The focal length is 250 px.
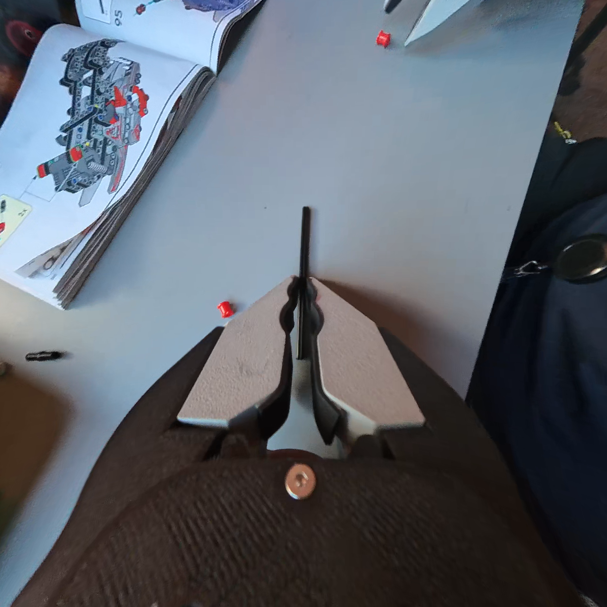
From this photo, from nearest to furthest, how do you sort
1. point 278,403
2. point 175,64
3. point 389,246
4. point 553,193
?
point 278,403
point 389,246
point 175,64
point 553,193

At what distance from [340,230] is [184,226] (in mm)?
102

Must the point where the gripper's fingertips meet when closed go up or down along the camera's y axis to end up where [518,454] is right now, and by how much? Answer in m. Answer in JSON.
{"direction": "down", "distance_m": 0.124}

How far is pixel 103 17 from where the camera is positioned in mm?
198

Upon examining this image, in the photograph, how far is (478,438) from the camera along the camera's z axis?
61 millimetres

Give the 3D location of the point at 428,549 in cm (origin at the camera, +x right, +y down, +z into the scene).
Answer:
(2.0, 4.0, 4.2)

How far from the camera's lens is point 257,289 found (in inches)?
6.14

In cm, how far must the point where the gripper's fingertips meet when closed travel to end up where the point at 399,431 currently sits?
10.4

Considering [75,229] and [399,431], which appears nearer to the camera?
[399,431]

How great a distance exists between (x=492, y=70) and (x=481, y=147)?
6.8 centimetres

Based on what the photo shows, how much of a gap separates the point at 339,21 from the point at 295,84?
0.070 meters

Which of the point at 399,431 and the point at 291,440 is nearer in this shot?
the point at 399,431

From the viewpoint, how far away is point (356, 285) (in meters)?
0.153

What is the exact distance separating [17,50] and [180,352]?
0.254 metres

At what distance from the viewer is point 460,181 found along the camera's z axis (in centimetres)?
16.5

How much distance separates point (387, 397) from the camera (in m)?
0.070

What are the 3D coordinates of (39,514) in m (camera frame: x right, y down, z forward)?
(-0.138, 0.110, 0.133)

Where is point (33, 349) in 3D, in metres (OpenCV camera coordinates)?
(-0.163, 0.028, 0.154)

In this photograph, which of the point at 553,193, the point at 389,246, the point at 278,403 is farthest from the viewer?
the point at 553,193

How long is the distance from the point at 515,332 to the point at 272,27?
30.6 centimetres

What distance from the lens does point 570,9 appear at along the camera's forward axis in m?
0.191

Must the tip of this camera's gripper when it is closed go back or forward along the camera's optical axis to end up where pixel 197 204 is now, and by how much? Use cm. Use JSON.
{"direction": "forward", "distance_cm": 1.9}

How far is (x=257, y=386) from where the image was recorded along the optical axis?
0.240 feet

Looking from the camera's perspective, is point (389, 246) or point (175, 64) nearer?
point (389, 246)

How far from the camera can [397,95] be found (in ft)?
0.598

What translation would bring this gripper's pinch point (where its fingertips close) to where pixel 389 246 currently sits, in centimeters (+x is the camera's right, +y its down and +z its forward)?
(5.4, -2.1, 0.5)
